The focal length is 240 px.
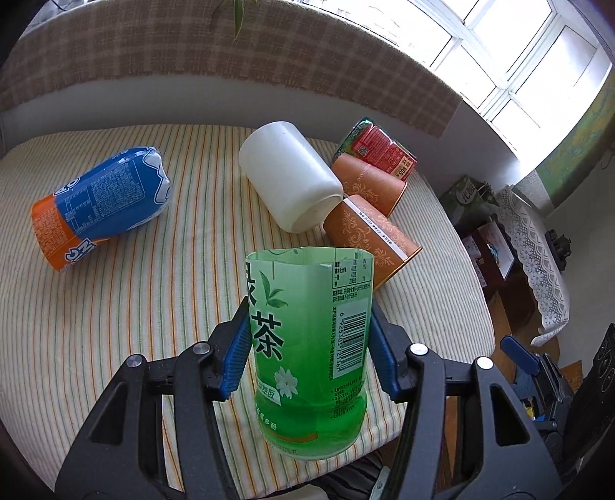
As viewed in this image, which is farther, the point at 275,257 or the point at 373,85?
the point at 373,85

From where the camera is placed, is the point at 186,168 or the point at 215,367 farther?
the point at 186,168

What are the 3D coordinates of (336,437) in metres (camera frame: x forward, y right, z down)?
(0.081, 0.013, 0.089)

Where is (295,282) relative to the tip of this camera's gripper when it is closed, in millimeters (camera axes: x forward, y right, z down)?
(-50, -4, -22)

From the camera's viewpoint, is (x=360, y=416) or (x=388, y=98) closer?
(x=360, y=416)

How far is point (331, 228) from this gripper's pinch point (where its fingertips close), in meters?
0.117

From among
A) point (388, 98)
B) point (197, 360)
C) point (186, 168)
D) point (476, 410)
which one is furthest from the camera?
point (388, 98)

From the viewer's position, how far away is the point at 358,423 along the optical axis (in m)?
0.088

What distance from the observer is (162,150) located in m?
0.229

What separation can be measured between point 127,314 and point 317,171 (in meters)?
0.199

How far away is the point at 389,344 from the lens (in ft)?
0.265

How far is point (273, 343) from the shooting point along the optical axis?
86 mm

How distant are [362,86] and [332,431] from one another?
17.16 inches

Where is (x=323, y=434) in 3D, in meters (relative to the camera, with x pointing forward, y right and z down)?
(0.079, 0.007, 0.084)

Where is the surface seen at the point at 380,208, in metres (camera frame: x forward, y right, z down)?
(0.249, 0.079, -0.038)

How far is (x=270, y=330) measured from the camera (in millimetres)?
86

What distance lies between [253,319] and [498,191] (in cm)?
120.3

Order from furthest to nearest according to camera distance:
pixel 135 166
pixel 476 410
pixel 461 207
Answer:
pixel 461 207
pixel 135 166
pixel 476 410

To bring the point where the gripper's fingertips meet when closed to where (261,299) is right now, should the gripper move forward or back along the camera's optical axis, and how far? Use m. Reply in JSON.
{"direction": "back", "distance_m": 0.044}

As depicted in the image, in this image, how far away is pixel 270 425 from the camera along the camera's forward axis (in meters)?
0.085

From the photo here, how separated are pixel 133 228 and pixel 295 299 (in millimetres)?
183

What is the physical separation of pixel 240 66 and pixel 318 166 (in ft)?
0.691

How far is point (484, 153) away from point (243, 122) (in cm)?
71.0

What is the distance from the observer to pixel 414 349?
75 mm

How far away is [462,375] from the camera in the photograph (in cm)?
6.2

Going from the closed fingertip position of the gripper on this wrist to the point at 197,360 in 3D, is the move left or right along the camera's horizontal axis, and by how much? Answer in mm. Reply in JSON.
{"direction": "left", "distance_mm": 38}

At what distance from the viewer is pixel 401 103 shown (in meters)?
0.371
